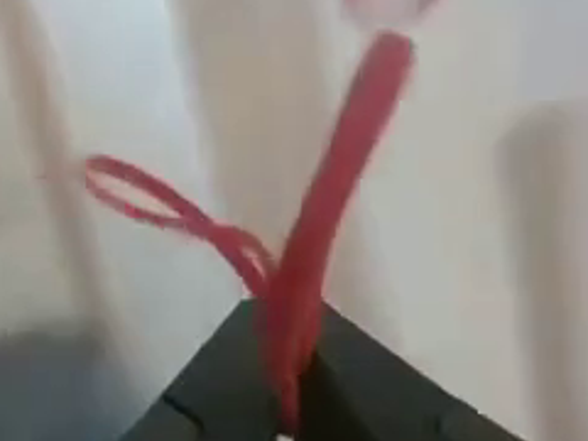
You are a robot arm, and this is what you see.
Where along the depth axis is the spot at column 231, row 265, counting from the camera in centimetres?
about 22.6 cm

Distance of the spot at column 371, row 390 from camera < 6 cm?
no

I'm wondering how far the spot at column 86, row 172 is from the spot at column 371, row 390. Report lengths in centimetres.
about 14.1 cm

I want to know how far the spot at column 148, row 368 is from the camera. Report lengths in centimetres.
about 22.3 cm

Is the camera closer to the spot at column 498, row 248 than to the spot at column 202, row 69?
no

Could you estimate how much farther the spot at column 557, row 376 is from the camera than the spot at column 86, row 172 in centimetres?
about 7.8 cm

